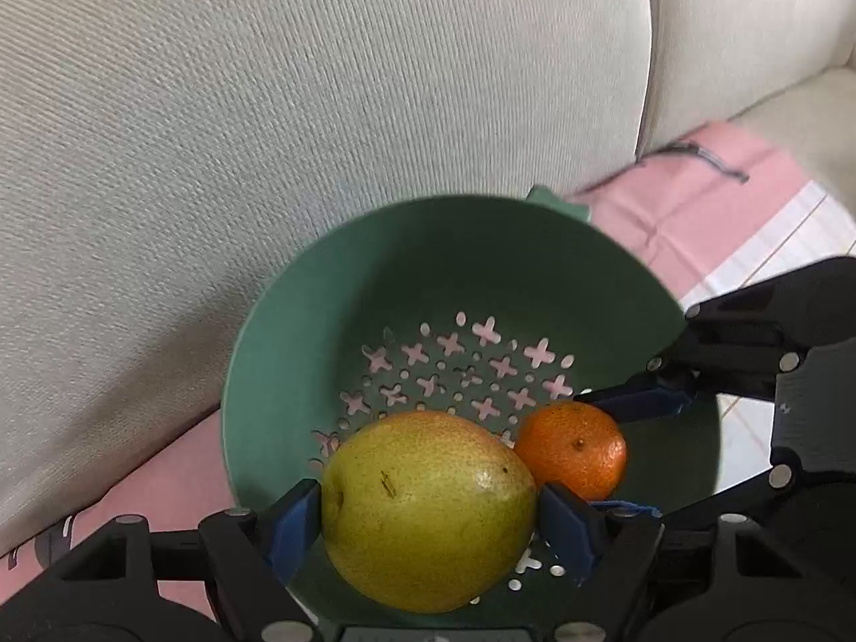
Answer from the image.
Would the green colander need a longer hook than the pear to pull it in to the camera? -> yes
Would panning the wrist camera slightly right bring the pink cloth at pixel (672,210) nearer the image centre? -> yes
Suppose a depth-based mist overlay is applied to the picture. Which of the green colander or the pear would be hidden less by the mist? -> the pear
